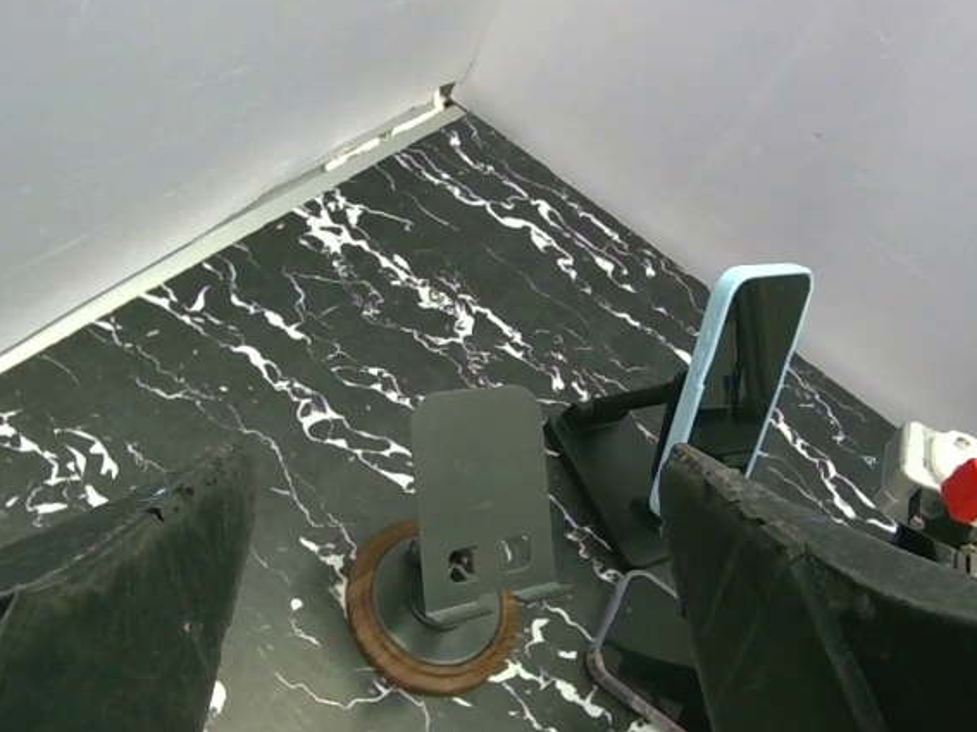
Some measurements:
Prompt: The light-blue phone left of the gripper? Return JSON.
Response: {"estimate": false}

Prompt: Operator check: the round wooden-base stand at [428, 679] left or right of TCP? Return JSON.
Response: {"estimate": "left"}

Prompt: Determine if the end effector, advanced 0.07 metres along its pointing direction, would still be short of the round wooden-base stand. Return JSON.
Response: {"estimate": false}

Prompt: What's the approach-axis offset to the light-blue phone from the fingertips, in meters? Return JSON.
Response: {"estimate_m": 0.188}

